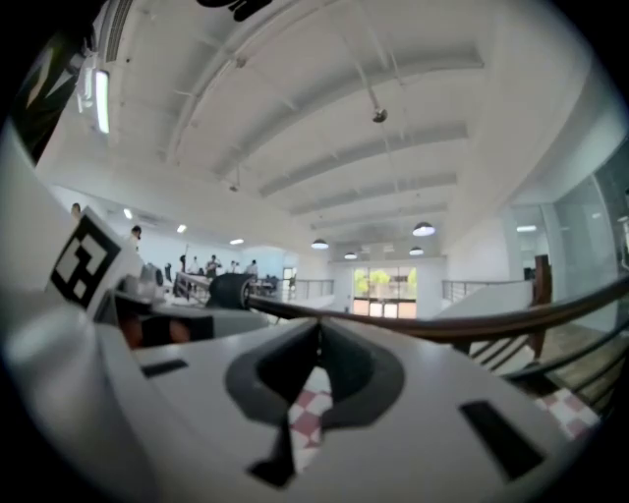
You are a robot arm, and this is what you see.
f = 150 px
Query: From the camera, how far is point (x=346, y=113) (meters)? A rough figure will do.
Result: About 2.1 m from the camera.
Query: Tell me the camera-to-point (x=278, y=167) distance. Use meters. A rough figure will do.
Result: Depth: 3.7 m.
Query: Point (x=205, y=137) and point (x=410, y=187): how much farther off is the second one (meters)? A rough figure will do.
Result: Roughly 1.5 m farther from the camera.
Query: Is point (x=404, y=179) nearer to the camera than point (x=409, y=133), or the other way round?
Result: I'd say point (x=409, y=133).
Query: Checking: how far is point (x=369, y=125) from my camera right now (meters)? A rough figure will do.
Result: Maybe 2.3 m.
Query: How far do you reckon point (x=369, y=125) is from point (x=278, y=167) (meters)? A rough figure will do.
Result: That's roughly 2.5 m.
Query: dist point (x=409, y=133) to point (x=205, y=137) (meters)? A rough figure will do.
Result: 4.3 m or so.
